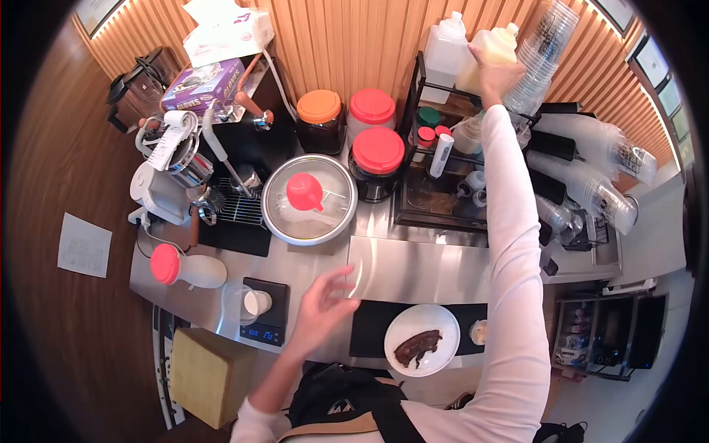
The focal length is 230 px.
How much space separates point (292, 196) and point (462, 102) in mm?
490

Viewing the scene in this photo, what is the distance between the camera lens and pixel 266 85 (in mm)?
411

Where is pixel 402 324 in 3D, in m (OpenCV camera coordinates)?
(0.127, 0.274, 0.540)

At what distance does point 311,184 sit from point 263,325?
1.307ft

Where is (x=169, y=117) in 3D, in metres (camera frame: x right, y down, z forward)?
(-0.407, -0.227, 0.336)

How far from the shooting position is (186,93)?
0.34 metres

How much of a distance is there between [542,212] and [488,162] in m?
0.30

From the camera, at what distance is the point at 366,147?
1.624 ft

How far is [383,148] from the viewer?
1.586 feet

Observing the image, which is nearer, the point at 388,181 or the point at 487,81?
the point at 487,81

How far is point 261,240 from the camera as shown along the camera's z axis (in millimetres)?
611

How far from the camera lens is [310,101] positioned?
549mm

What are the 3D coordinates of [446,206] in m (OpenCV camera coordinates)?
(0.276, -0.040, 0.644)

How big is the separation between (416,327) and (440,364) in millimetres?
143

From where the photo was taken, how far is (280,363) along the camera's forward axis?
0.27 meters

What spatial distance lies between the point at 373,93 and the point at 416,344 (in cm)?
68.1

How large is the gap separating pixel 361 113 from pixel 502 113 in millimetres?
352

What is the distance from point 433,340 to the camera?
531 millimetres

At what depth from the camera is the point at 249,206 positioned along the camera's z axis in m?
0.59
